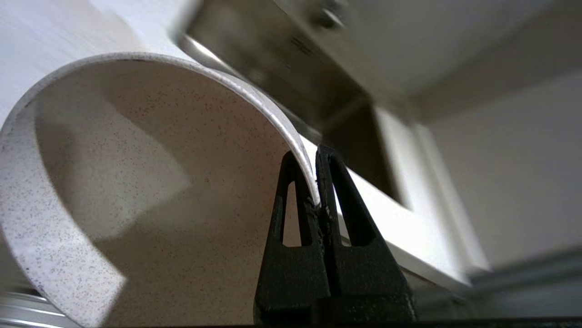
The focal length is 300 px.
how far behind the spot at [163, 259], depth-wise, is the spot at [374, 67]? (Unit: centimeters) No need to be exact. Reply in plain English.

Roughly 69 cm.

